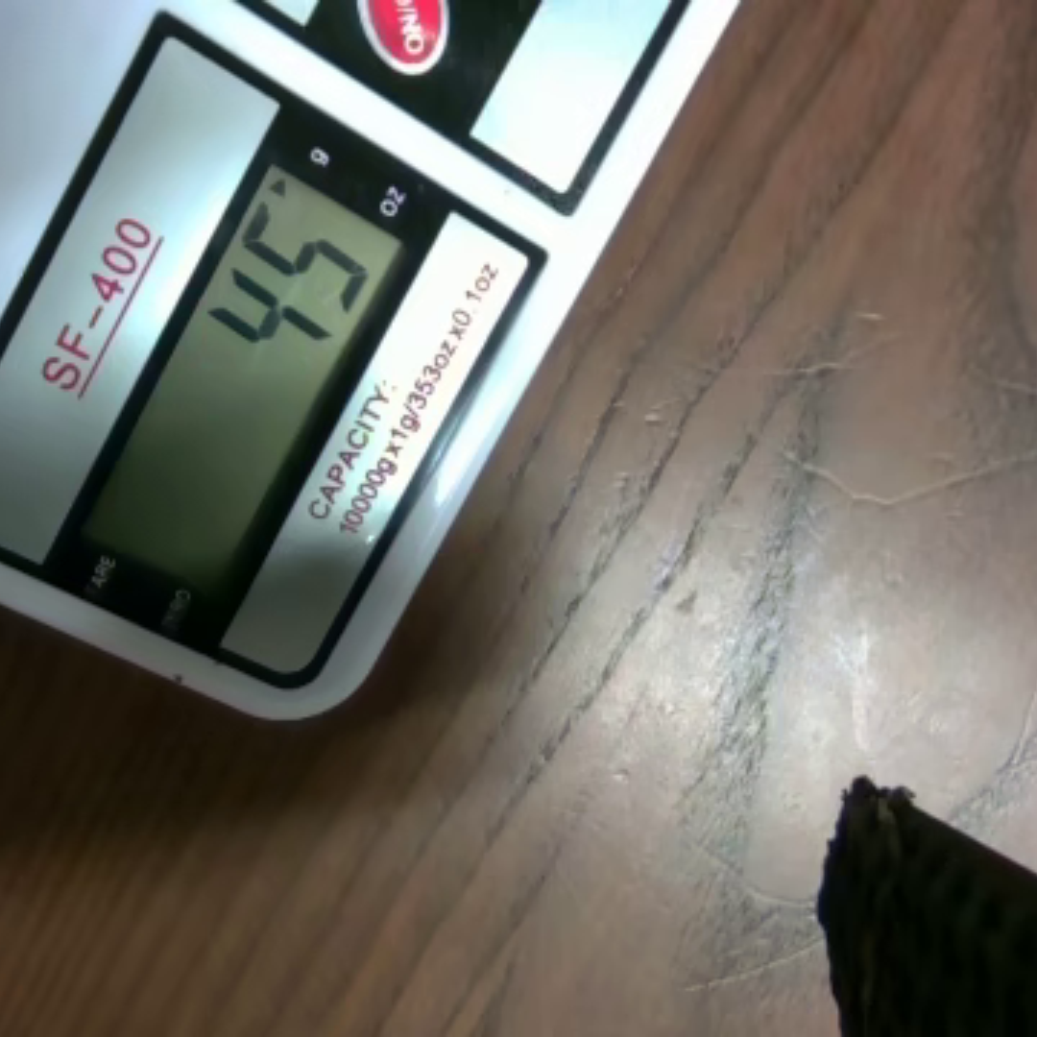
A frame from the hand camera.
object length the display near (249, 384) = 52 millimetres
the display near (249, 384) width = 21 millimetres
